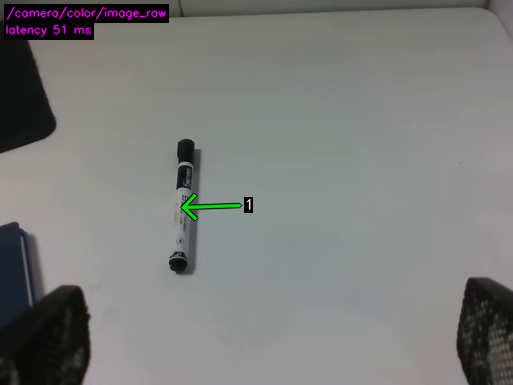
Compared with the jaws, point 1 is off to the left.
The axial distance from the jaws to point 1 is 11.6 in.
